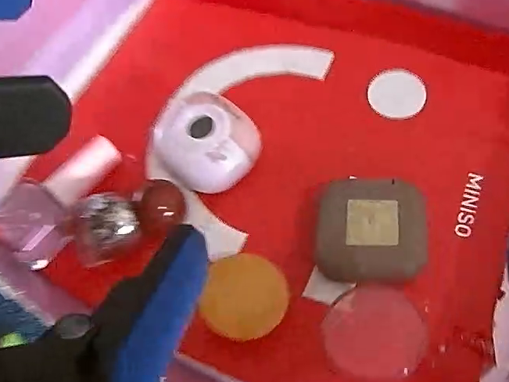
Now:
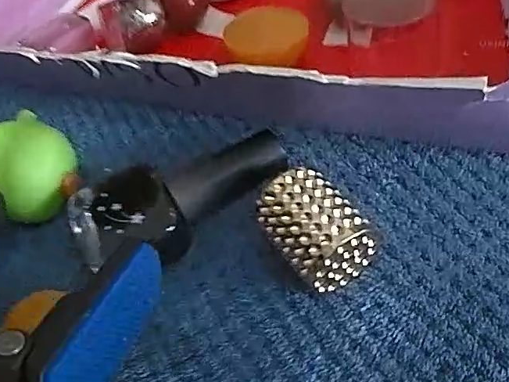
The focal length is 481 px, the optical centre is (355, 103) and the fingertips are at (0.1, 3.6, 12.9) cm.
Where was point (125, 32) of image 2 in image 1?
[97, 246]
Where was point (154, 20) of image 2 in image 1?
[129, 232]
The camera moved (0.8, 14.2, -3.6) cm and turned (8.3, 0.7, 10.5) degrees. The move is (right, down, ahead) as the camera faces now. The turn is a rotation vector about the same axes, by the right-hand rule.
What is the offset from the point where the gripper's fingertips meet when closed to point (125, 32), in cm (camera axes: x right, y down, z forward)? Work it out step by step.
Same point in image 1: (97, 246)
Lens distortion: too large to triangulate
Estimated depth ≈ 20.4 cm
Right of the camera ≈ -10.7 cm
Down from the camera ≈ -3.3 cm
From the fingertips = (right, down, depth) − fingertips = (-10.7, -3.3, 20.4) − (0.1, 3.6, 12.9) = (-10.8, -6.9, 7.5) cm
If I closed now, would that point be between the fingertips? no
